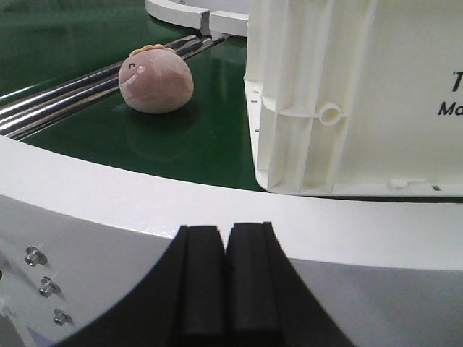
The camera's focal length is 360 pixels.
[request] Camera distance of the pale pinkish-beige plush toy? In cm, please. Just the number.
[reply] 40.8
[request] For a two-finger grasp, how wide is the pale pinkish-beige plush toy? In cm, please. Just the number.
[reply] 8.6
